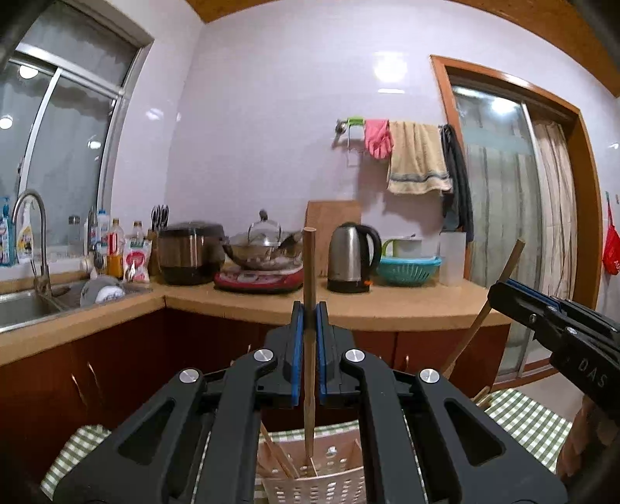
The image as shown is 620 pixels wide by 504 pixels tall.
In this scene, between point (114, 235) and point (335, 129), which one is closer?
point (114, 235)

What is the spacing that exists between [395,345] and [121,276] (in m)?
1.06

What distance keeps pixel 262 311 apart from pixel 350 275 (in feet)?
1.01

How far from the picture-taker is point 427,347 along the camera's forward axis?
0.53m

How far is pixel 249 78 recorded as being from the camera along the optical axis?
46.51 inches

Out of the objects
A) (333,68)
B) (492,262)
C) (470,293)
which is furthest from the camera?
(492,262)

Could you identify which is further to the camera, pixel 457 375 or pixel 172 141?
pixel 172 141

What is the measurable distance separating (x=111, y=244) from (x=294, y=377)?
111.9 cm

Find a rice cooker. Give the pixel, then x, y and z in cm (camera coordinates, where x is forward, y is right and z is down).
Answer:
(190, 252), at (80.8, -44.4, 0.8)

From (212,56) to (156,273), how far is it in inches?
62.63

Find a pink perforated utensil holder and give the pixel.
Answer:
[314,485]

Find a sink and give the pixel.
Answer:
(23, 302)

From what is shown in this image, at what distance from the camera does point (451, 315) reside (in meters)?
0.50

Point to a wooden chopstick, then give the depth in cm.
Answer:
(309, 279), 10.7 cm

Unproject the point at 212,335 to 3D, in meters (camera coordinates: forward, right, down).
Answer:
(0.652, -0.296, 0.260)

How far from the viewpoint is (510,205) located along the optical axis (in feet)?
3.75

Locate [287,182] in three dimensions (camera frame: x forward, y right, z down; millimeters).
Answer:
(1163, -113, -341)

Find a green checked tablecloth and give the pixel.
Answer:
(519, 415)

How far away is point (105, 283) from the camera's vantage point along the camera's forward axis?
587mm

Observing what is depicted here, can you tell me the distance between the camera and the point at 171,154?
1.32 m

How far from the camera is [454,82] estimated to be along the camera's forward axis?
1046 mm

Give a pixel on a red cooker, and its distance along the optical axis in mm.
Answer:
(260,276), 771 mm

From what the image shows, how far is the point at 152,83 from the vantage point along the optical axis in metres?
1.00
